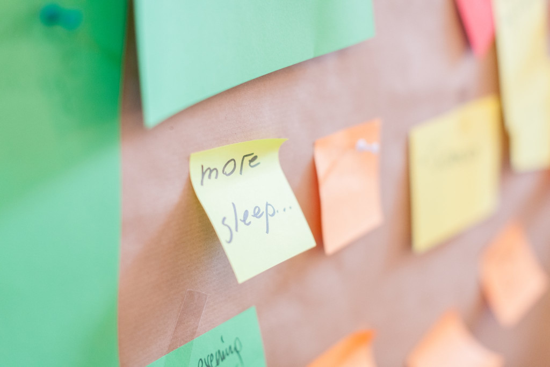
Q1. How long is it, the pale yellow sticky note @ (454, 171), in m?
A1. Approximately 0.092 m.

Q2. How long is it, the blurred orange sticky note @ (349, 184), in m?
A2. Approximately 0.059 m.

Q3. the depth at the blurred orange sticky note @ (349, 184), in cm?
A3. Approximately 28.1 cm.

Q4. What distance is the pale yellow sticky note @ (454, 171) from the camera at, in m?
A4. Approximately 0.331 m.

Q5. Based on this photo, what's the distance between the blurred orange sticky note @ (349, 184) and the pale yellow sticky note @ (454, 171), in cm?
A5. Approximately 8.4 cm.

